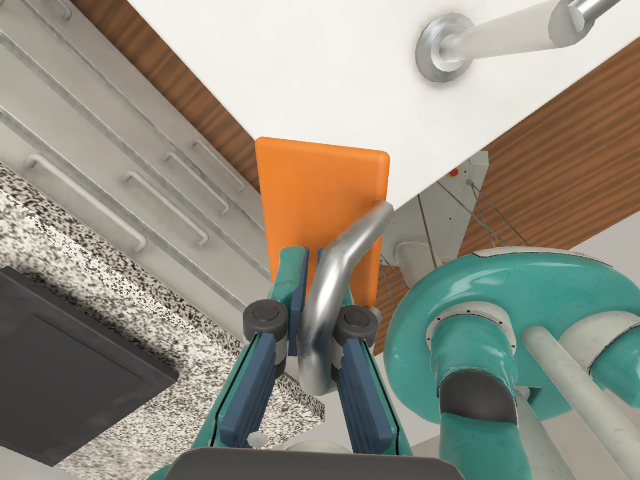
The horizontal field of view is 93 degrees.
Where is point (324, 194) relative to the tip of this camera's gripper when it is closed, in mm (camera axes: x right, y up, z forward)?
(6, 42, 6)

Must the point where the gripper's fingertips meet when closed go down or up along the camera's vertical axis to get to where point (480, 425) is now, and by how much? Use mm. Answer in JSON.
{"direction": "down", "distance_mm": 215}

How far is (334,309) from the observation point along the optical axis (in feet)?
0.30

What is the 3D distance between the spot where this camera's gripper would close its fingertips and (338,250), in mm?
45

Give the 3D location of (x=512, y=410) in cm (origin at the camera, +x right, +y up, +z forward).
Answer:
(26.7, -23.6, 41.7)

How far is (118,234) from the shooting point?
0.65 meters

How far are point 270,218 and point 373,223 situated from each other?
73 mm

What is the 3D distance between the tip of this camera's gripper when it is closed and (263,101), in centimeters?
45.4

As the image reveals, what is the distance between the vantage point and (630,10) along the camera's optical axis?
0.44 m

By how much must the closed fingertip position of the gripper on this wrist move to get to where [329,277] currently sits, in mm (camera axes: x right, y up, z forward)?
(7, 9, -42)

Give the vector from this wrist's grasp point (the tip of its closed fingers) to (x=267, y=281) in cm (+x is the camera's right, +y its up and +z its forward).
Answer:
(-17.3, -12.0, 88.0)

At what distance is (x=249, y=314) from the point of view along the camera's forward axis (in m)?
0.10

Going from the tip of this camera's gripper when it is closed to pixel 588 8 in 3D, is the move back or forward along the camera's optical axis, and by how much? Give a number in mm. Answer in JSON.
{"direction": "forward", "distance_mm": 83}

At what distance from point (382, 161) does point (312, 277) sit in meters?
0.08

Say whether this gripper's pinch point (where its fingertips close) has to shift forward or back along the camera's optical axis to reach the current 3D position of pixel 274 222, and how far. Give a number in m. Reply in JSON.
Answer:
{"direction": "forward", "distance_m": 0.032}

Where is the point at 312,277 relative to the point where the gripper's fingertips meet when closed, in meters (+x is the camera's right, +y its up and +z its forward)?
(0.000, -0.001, 0.036)

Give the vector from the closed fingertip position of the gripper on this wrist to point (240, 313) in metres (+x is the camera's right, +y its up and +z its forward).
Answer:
(-0.211, -0.178, 0.677)

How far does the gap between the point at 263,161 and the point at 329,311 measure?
0.297ft

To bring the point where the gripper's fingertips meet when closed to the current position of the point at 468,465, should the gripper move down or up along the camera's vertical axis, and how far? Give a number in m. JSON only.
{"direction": "down", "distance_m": 0.215}

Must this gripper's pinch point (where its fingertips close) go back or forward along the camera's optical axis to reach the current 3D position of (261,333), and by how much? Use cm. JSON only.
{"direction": "back", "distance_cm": 4.2}
